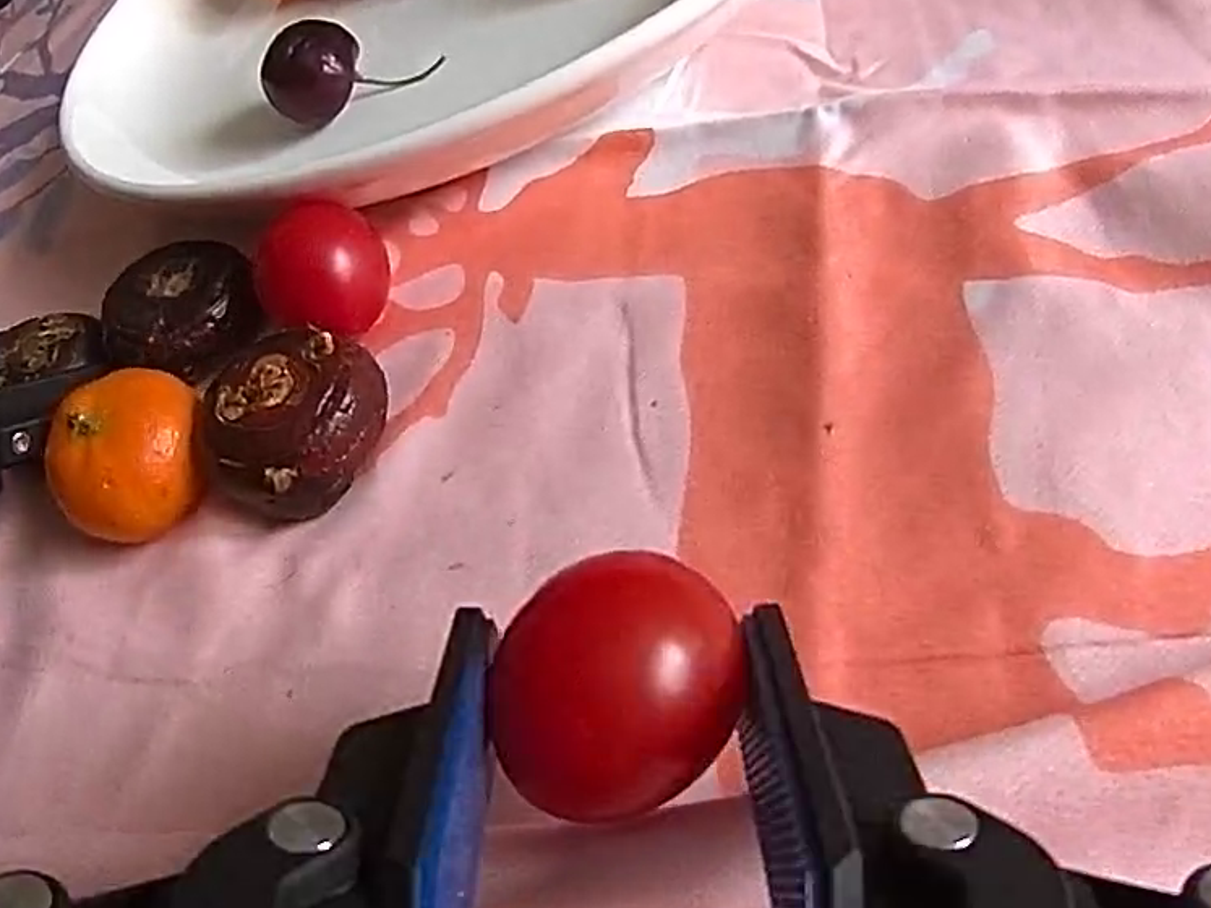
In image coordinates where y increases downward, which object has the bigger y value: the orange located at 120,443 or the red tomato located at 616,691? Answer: the red tomato
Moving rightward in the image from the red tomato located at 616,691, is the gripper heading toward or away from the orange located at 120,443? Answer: away from
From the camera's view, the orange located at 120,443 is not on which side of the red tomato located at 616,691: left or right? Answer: right
